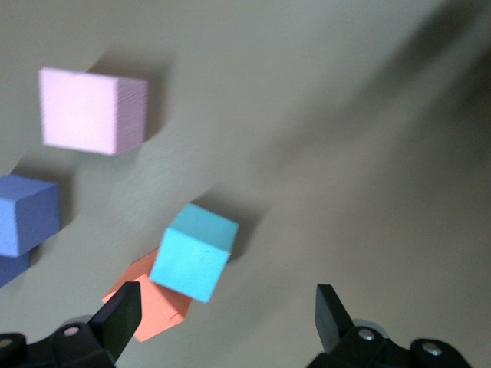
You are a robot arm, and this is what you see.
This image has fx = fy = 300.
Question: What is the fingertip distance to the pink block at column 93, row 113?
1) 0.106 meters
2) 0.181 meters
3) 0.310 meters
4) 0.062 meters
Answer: 2

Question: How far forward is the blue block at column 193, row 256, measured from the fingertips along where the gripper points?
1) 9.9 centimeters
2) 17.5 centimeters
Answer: 1

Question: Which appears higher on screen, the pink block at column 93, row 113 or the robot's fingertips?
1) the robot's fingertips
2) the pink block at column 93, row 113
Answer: 2

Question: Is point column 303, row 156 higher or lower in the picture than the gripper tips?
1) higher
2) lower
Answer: 1

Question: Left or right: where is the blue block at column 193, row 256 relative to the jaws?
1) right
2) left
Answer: 2

